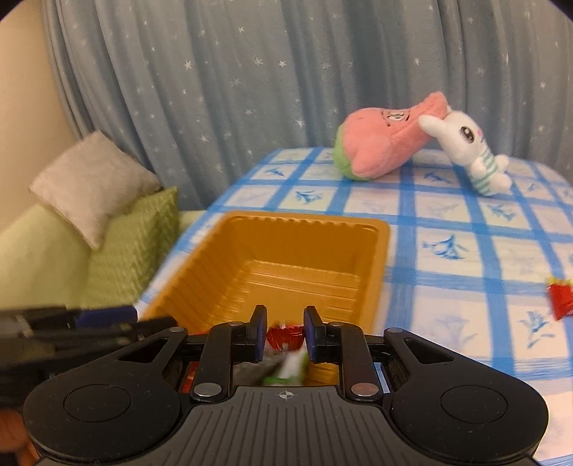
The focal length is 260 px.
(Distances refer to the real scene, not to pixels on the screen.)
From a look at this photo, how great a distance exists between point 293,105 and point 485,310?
0.654 m

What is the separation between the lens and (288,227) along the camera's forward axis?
32.0 centimetres

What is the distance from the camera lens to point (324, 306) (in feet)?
0.944

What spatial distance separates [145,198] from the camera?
91.3 cm

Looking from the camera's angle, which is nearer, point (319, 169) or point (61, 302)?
point (319, 169)

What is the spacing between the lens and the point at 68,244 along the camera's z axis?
0.796m

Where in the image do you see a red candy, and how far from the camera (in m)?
(287, 336), 0.129 m

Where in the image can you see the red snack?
(562, 299)

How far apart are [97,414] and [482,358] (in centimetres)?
28.3

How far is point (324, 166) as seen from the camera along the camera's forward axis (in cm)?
56.7

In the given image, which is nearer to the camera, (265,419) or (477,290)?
(265,419)

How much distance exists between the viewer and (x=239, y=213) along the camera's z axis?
34.6 cm

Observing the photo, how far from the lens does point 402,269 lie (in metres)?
0.299

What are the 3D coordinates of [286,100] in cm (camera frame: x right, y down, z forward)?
(0.2, -40.3, 65.2)

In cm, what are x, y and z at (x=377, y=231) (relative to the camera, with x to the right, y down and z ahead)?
(9.7, -1.8, 27.2)

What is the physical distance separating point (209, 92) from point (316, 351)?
2.746 feet

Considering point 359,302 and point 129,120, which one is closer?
point 359,302

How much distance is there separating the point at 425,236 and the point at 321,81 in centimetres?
50.0

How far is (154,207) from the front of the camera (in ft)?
2.708
